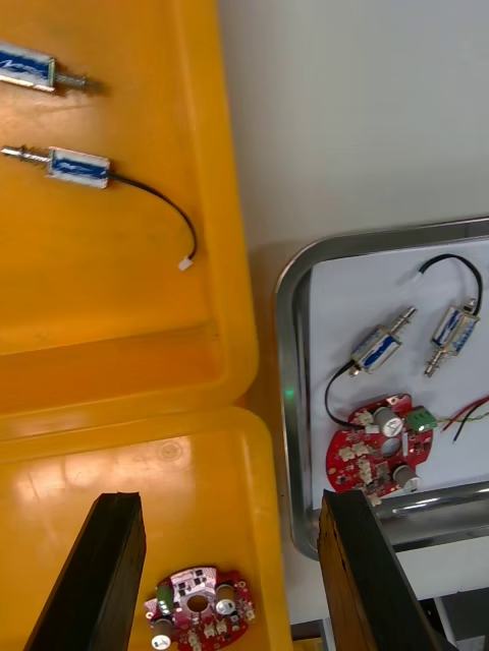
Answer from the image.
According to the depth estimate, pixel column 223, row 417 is 21 centimeters from the camera.
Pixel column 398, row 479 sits 31 centimeters from the camera.
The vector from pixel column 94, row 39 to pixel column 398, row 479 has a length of 35 centimeters.
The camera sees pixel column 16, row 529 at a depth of 30 centimeters.
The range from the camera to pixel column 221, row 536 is 33 centimeters.
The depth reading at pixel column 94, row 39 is 20 centimeters.
